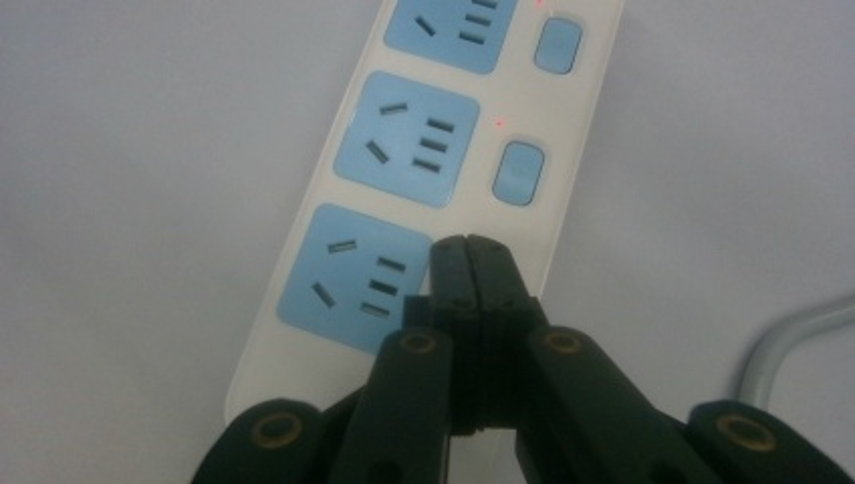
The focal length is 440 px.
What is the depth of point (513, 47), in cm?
13.0
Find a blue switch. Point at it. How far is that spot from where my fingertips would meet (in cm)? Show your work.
Where the fingertips would meet: at (461, 267), depth ≈ 11.2 cm
Blue switch: at (561, 31), depth ≈ 13.1 cm
Forward = object depth - fingertip depth = 13.1 - 11.2 = 1.9 cm
Right of the fingertips ≈ 3.2 cm
Down from the fingertips ≈ -7.0 cm
Distance = sqrt(forward^2 + right^2 + down^2) = sqrt(1.9^2 + 3.2^2 + (-7.0)^2) = 7.9 cm
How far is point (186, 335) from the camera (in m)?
0.14
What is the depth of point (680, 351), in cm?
14.1
